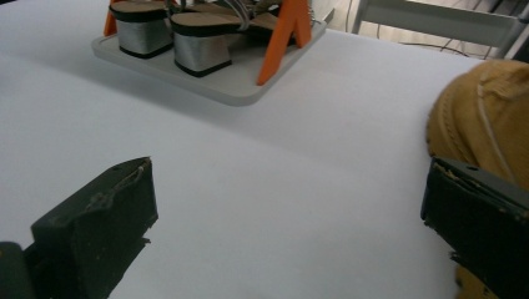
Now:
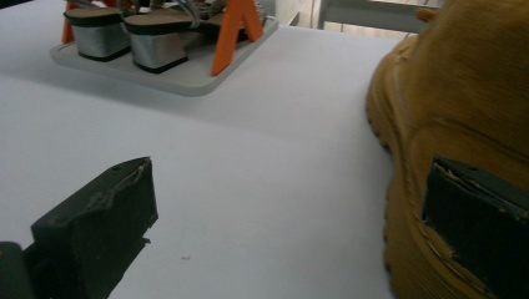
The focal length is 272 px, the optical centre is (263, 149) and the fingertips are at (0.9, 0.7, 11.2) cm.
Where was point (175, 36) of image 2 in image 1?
[222, 39]
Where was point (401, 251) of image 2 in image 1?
out of view
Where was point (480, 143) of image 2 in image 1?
out of view
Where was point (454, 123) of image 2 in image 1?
out of view
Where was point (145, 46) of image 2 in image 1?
[190, 48]
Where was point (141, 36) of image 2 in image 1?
[187, 37]
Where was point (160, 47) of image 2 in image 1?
[205, 50]
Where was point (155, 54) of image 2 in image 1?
[199, 56]
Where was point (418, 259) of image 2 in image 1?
out of view
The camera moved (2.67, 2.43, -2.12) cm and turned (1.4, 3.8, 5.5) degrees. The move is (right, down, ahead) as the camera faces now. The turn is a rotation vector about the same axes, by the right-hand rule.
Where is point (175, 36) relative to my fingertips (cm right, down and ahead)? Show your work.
In image 1: (222, 39)
Lens distortion: small
Without the rotation = (222, 39) rotated by (-1.4, -3.8, -5.5) degrees = (194, 51)
Disparity in x = 194 − 175 = 19 px
Pixels from centre = 194 − 263 = -69 px
Depth = (focal length × move right − pixels from centre × move ahead) / disparity = (272 × 2.67 − (-69) × (-2.12)) / 19 = (726.24 − 146.28) / 19 = 579.96 / 19 = 30.5 cm
Right of the camera = (x − centre x) × depth / focal length = (175 − 263) × 30.5 / 272 = -9.9 cm
Down from the camera = (y − centre y) × depth / focal length = (36 − 149) × 30.5 / 272 = -12.7 cm
Offset = (right, down, depth) − fingertips = (-9.9, -12.7, 30.5) − (0.9, 0.7, 11.2) = (-10.8, -13.4, 19.3) cm
Between the fingers? no
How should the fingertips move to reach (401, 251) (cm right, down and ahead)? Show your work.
In image 1: out of view, so can't triangulate
Estimated depth ≈ 15.1 cm
Right of the camera = (x − centre x) × depth / focal length = (401 − 263) × 15.1 / 272 = 7.7 cm
Down from the camera = (y − centre y) × depth / focal length = (251 − 149) × 15.1 / 272 = 5.7 cm
Offset = (right, down, depth) − fingertips = (7.7, 5.7, 15.1) − (0.9, 0.7, 11.2) = (6.8, 5.0, 3.9) cm
Between the fingers? no
